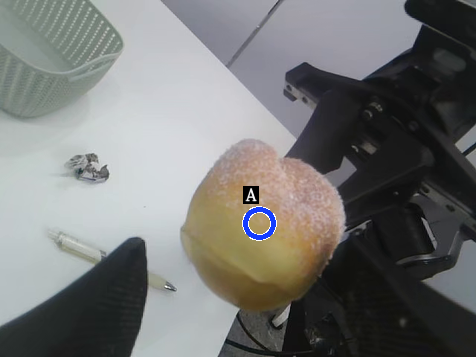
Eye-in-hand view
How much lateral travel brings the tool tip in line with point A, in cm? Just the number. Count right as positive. +0.4
